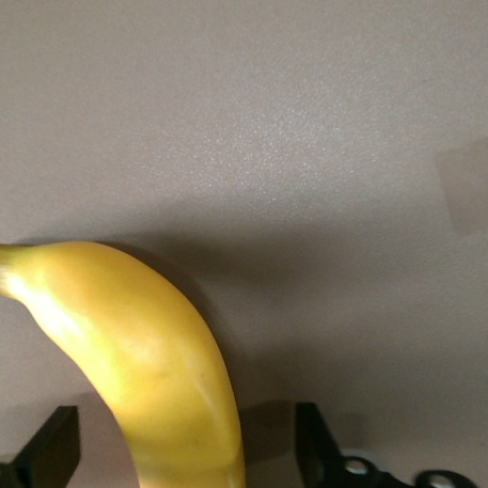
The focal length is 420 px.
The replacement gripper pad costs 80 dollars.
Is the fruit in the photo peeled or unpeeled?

Unpeeled

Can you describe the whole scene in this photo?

A yellow banana lies on a plain grey-beige surface, reaching from the left edge to the bottom of the view. Black gripper fingers show at the bottom on either side of it. Soft shadows fall across the surface, and a slightly darker patch is visible near the right edge.

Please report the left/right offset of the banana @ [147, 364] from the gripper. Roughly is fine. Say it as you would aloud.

Left by one centimetre

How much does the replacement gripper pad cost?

The replacement gripper pad costs 80 dollars.

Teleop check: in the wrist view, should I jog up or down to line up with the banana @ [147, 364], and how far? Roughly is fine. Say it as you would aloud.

Up by three centimetres

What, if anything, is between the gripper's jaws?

A yellow banana

